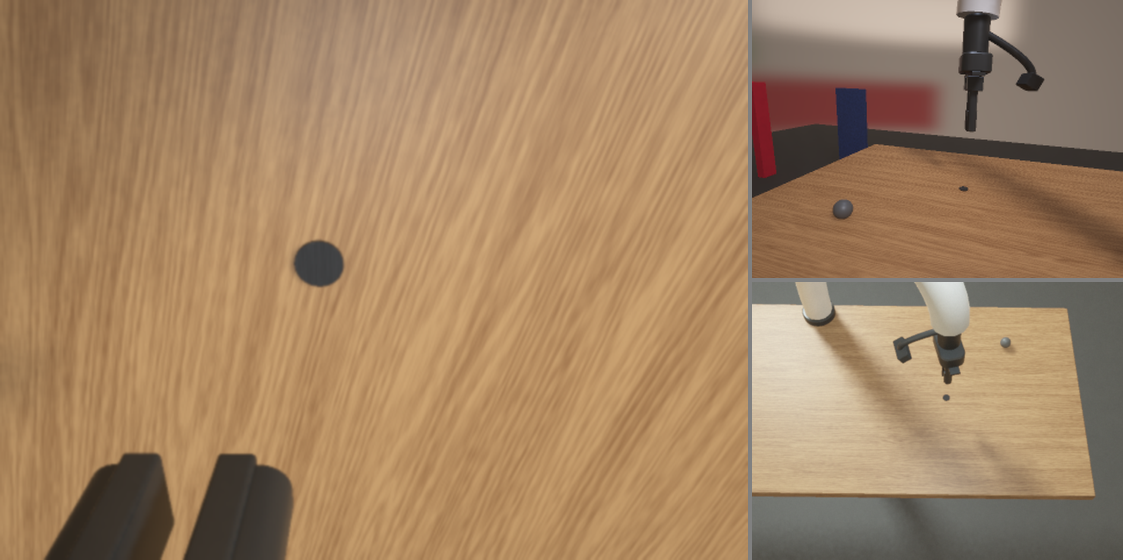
**Question:** Which of the coin at (319, 263) and the spot at pixel (190, 464) is the camera farther from?
**Answer:** The spot at pixel (190, 464)

**Question:** how far apart the spot at pixel (269, 295) and the spot at pixel (547, 253)
No need to be exact.
**Answer:** 0.11 m

**Question:** How far is the spot at pixel (319, 5) located from the spot at pixel (538, 125)? No need to be exact.
**Answer:** 0.08 m

**Question:** Judge whether the spot at pixel (547, 253) lies more than 0.1 m away from the camera. (yes/no)
**Answer:** Yes

**Question:** The spot at pixel (269, 295) is how far from the camera? No need to be exact.
**Answer:** 0.23 m

**Question:** Tell me how far into the scene the spot at pixel (533, 157) sits, measured from the camera. No need to be exact.
**Answer:** 0.20 m

**Question:** Estimate, in the real 3D scene, the distance from the spot at pixel (190, 464) to the coin at (319, 263). No need to be exact.
**Answer:** 0.12 m

